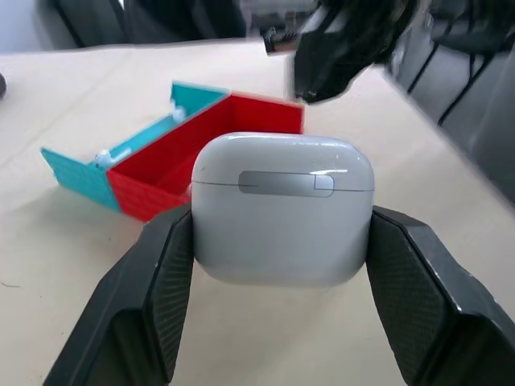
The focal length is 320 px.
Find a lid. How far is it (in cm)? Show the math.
Pixel: (236, 158)
Endpoints: (197, 158), (369, 163)
Apparent size = √((369 - 197)² + (163 - 158)²) = 172 px
Physical size ≈ 4.9 cm
Depth = focal length × physical size / apparent size = 320 × 4.9 / 172 = 9.1 cm
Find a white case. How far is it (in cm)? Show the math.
Pixel: (282, 201)
Endpoints: (192, 205), (371, 214)
Apparent size = √((371 - 192)² + (214 - 205)²) = 179 px
Physical size ≈ 5.2 cm
Depth = focal length × physical size / apparent size = 320 × 5.2 / 179 = 9.3 cm
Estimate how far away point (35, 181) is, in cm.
28.5
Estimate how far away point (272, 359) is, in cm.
15.7
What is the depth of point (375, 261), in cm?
9.0
